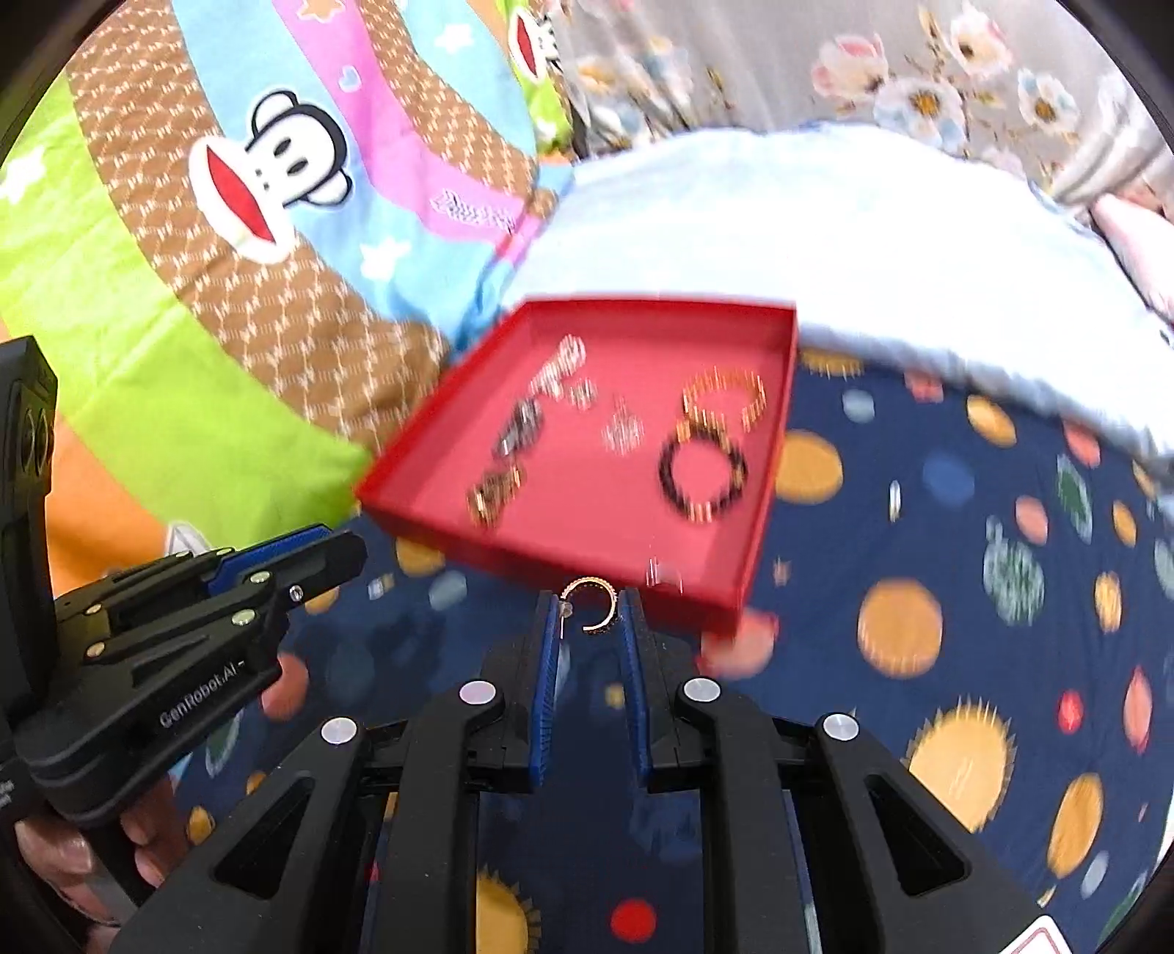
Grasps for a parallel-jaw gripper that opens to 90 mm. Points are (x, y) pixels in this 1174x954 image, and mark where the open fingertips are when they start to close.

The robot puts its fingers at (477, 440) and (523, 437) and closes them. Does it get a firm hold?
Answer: No

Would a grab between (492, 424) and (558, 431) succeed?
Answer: Yes

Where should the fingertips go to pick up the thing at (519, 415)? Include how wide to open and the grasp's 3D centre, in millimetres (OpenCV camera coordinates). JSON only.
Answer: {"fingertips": [[495, 431], [547, 434]], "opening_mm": 44, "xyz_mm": [-50, -45, 330]}

